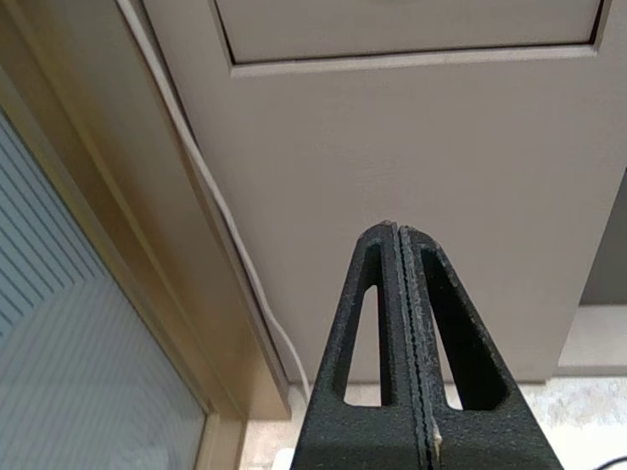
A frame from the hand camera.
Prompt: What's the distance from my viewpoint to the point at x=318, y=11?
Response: 44.1 cm

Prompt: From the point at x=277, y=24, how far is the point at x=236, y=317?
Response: 35.6 cm

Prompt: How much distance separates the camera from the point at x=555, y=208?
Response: 53.9 cm

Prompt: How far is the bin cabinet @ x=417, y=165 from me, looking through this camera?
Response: 53.0 cm

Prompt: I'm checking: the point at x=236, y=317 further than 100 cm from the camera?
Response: No

